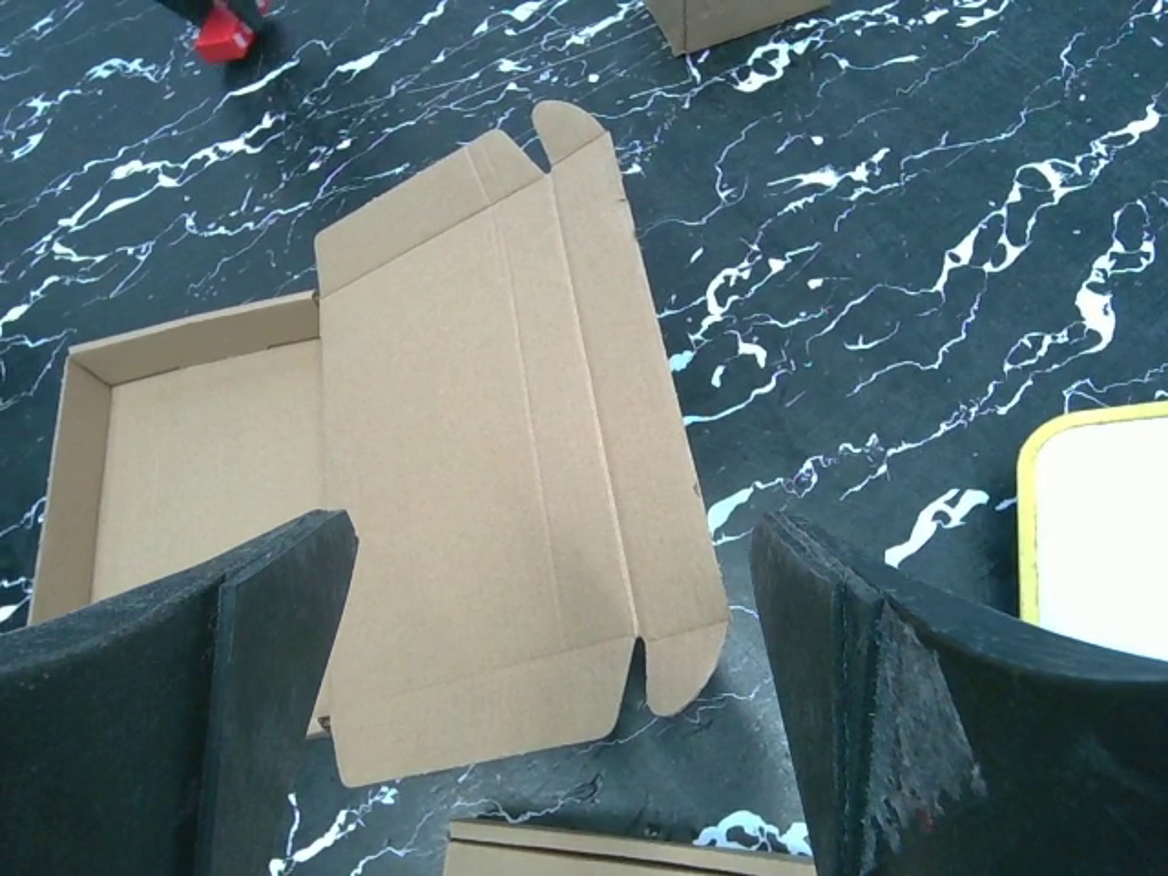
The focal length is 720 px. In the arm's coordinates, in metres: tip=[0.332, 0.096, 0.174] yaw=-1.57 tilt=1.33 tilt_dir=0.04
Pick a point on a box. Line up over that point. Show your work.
Box: at (468, 393)
Going straight down, the gripper lands at: (598, 617)
Offset right in the picture: about -0.051 m
Offset up in the picture: about 0.092 m
Picture right, in the arm's axes = (cos(yaw), sin(yaw)) = (cos(-1.57), sin(-1.57)) = (0.001, -1.000)
Picture up, in the arm's axes = (-sin(yaw), cos(yaw)) = (1.000, 0.001)
Move = offset right * picture right + offset up * picture up = -0.051 * (0.001, -1.000) + 0.092 * (1.000, 0.001) = (0.092, 0.051) m
Target = tip + move = (0.332, 0.096) + (0.092, 0.051) = (0.424, 0.147) m
Length of the move = sqrt(0.092^2 + 0.051^2) = 0.105 m
Already lined up (within 0.02 m)? 0.105 >= 0.02, so no
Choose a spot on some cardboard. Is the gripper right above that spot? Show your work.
Cardboard: at (690, 28)
Going straight down, the gripper lands at: (598, 617)
Offset right in the picture: about 0.055 m
Offset up in the picture: about 0.333 m
Picture right, in the arm's axes = (cos(yaw), sin(yaw)) = (cos(-1.57), sin(-1.57)) = (0.001, -1.000)
Picture up, in the arm's axes = (-sin(yaw), cos(yaw)) = (1.000, 0.001)
Move = offset right * picture right + offset up * picture up = 0.055 * (0.001, -1.000) + 0.333 * (1.000, 0.001) = (0.333, -0.055) m
Target = tip + move = (0.332, 0.096) + (0.333, -0.055) = (0.665, 0.041) m
Length of the move = sqrt(0.333^2 + (-0.055)^2) = 0.338 m
Lined up (within 0.02 m)? 0.338 >= 0.02, so no
